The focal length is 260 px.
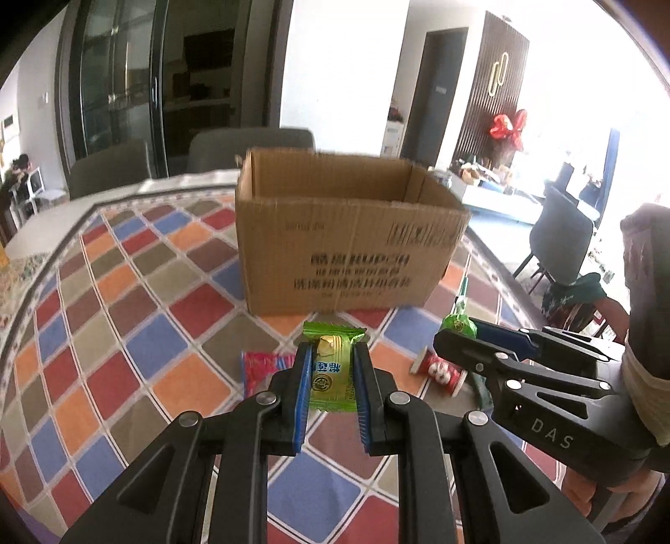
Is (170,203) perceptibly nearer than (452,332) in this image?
No

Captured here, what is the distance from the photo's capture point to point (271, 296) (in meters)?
0.27

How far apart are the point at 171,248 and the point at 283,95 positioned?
3.713ft

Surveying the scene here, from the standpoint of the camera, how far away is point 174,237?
1.250ft

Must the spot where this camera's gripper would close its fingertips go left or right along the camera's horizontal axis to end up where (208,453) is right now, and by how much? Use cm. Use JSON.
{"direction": "left", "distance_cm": 3.8}

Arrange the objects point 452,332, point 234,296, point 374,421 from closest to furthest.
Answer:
point 374,421 → point 452,332 → point 234,296

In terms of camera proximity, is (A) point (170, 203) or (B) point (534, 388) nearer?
(B) point (534, 388)

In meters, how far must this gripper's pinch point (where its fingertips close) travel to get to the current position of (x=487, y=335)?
0.10

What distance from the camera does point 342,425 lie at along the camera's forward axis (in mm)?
214

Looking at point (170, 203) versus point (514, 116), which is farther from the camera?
point (514, 116)

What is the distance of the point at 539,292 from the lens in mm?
1572

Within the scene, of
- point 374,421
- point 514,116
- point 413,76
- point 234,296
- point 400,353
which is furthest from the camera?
point 413,76

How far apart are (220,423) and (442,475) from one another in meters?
0.07

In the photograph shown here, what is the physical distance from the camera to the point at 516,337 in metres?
0.13

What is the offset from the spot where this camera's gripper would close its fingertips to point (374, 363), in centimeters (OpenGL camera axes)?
(4.6, -5.0, -13.6)

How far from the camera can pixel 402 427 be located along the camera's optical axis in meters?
0.07

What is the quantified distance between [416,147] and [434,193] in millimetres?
3448

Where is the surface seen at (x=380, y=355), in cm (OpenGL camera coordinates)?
(5.5, -7.9, -27.5)

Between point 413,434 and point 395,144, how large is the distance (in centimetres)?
380.8

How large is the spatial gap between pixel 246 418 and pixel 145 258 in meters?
0.40

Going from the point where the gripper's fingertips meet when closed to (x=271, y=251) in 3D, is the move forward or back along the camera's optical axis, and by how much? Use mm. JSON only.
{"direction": "forward", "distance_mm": 94}

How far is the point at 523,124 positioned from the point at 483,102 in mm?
561

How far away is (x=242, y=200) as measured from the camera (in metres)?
0.19

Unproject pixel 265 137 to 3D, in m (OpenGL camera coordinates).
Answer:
(-0.185, 0.414, -0.621)

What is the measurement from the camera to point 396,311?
32.5 cm

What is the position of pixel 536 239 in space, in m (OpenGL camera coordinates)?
(1.168, 0.256, -1.110)

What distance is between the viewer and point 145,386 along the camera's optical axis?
202 millimetres
